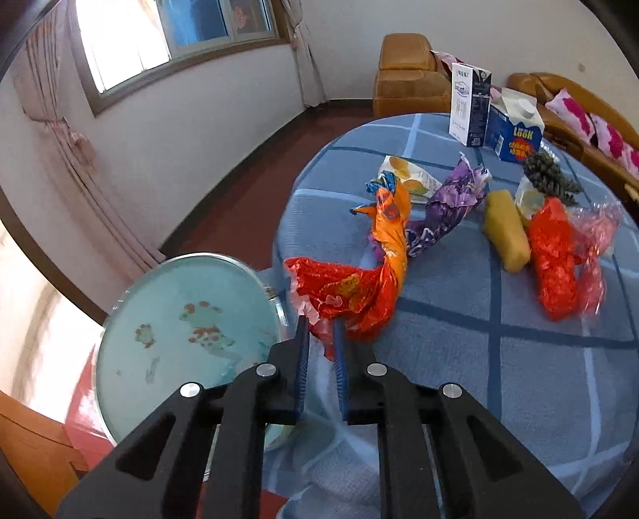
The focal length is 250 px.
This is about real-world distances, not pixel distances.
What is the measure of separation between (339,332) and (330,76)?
8.714ft

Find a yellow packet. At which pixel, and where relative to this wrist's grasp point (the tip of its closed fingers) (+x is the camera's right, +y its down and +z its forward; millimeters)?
(505, 232), offset (153, -60, 29)

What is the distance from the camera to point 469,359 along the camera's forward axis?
4.88 inches

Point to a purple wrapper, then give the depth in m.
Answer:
(443, 208), 0.161 m

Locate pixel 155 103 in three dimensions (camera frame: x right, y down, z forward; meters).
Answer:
(-0.801, -0.773, 0.807)

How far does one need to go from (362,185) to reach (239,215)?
1197mm

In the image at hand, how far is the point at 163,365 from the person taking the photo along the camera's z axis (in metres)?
0.264

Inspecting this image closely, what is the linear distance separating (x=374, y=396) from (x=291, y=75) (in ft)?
8.151

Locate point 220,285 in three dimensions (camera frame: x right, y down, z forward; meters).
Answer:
(-0.110, 0.025, 0.256)

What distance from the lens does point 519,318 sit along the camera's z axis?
136 millimetres

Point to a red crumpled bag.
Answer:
(553,264)

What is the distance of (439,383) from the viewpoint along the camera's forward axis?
0.117m

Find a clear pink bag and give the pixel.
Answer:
(595, 236)

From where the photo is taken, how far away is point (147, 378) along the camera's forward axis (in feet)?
0.755

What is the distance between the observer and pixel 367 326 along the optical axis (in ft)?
0.406

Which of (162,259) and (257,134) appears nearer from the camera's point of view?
(162,259)

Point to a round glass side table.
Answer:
(180, 331)

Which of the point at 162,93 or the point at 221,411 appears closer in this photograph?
the point at 221,411

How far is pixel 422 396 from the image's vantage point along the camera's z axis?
0.065 metres

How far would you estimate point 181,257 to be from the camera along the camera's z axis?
0.238m

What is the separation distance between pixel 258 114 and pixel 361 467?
6.512ft
